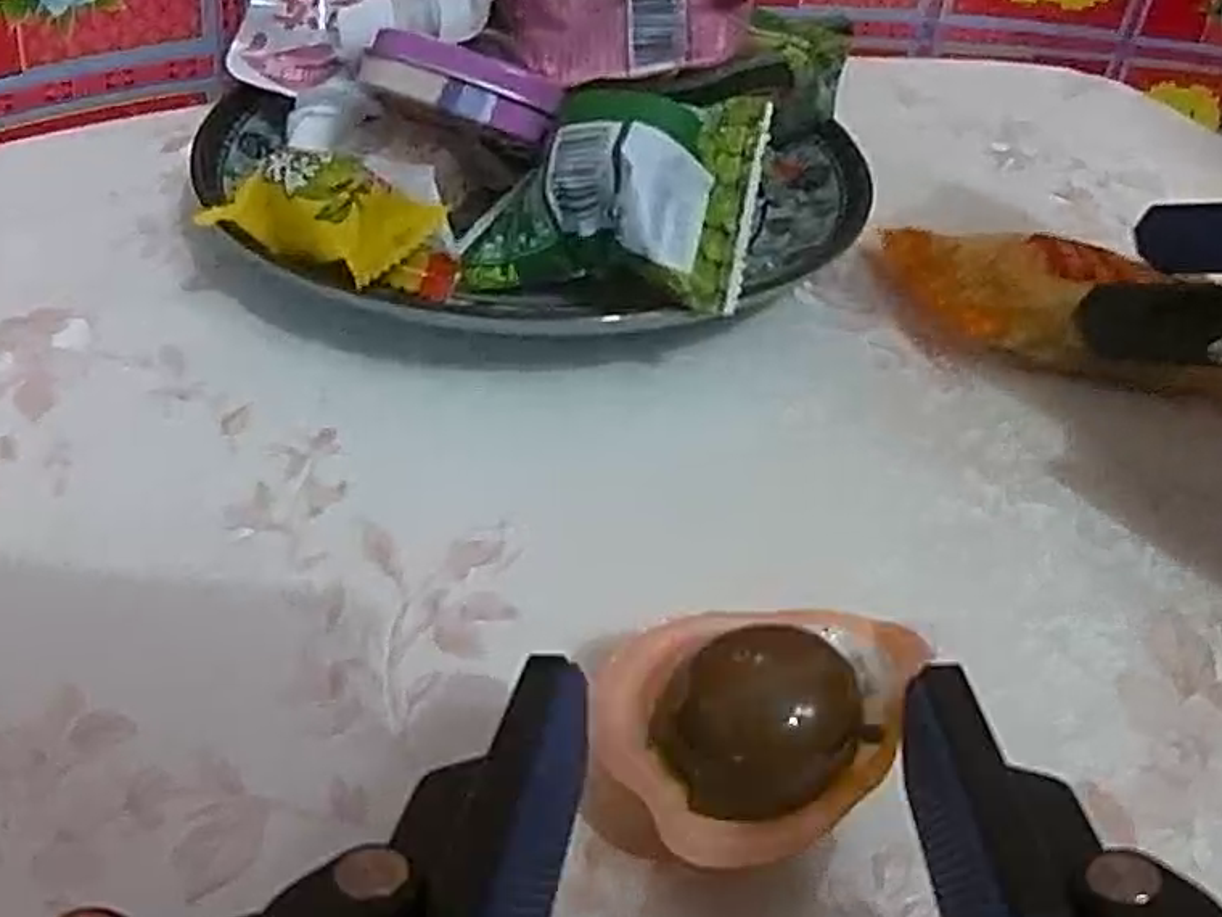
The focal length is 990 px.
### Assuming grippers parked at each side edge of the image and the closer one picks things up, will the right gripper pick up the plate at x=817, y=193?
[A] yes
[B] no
A

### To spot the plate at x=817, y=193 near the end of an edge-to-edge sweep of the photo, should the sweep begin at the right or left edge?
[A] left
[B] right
A

